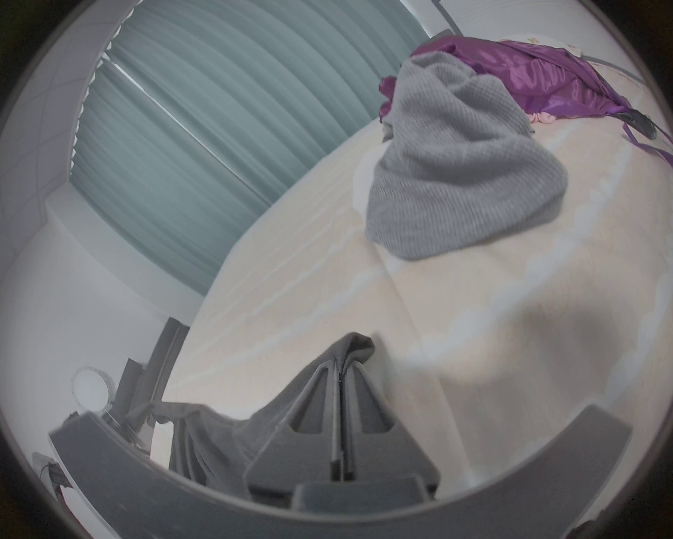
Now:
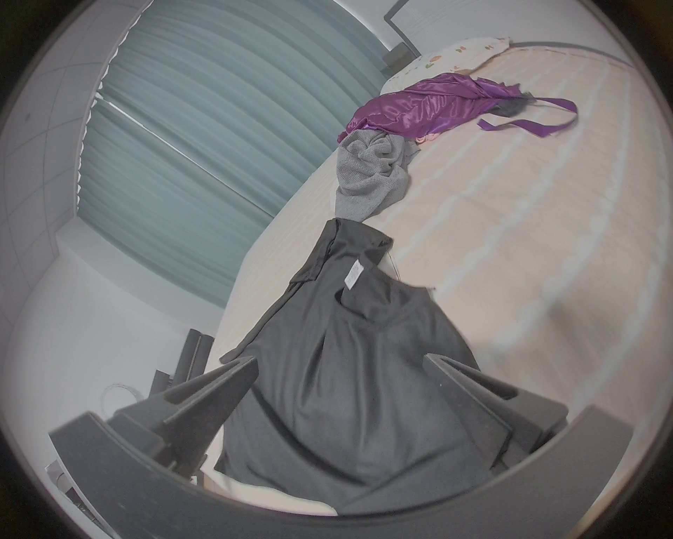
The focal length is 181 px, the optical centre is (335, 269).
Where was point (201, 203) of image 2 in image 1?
[191, 179]
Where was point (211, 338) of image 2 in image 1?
[191, 329]
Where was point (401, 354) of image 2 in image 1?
out of view
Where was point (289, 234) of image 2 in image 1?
[278, 233]
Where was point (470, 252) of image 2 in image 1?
out of view
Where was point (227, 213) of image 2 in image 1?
[219, 194]
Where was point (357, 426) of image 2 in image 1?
out of view
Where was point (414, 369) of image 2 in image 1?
out of view
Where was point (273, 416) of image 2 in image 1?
out of view
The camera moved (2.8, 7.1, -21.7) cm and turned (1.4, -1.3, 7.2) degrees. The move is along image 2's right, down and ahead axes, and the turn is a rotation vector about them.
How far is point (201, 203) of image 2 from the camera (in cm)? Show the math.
Same point in image 1: (191, 179)
Lens distortion: too large to triangulate
Depth ≈ 139.1 cm
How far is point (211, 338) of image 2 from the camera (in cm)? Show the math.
Same point in image 1: (191, 329)
Lens distortion: too large to triangulate
Depth ≈ 195.0 cm
